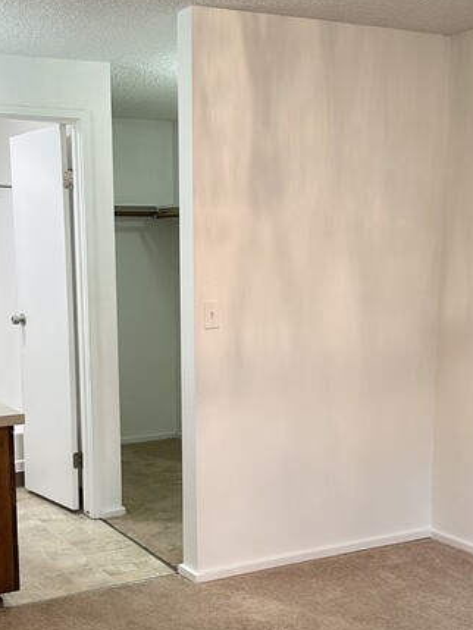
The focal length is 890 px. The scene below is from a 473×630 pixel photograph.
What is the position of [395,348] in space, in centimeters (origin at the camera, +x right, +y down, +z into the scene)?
(73, 16, 413)

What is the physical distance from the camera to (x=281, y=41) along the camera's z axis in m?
3.69

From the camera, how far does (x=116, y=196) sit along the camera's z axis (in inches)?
251

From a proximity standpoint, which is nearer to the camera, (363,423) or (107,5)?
(107,5)

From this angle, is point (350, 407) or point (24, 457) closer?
point (350, 407)

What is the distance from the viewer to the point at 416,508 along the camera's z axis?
4281 millimetres

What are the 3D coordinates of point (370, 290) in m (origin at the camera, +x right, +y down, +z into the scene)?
(0.59, -0.11, 4.03)

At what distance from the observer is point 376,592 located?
3562mm

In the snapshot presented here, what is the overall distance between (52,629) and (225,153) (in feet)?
6.41

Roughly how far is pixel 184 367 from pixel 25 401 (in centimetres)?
170

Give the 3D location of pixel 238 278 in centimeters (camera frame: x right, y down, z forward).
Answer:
(1, -15, 365)

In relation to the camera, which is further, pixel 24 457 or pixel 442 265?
pixel 24 457

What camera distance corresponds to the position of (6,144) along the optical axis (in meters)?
5.66

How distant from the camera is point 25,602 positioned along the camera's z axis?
3.41 metres

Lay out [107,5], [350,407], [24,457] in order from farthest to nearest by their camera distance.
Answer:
[24,457], [350,407], [107,5]

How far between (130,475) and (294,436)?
1.96 metres

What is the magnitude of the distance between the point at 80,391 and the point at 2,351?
1.35 meters

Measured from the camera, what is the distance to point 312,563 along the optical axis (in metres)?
3.90

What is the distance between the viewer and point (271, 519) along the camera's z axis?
150 inches

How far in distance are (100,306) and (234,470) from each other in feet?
4.27

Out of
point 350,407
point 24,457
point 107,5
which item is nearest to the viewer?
point 107,5

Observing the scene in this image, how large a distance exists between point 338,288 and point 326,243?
0.68 ft

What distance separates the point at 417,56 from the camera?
13.4 feet
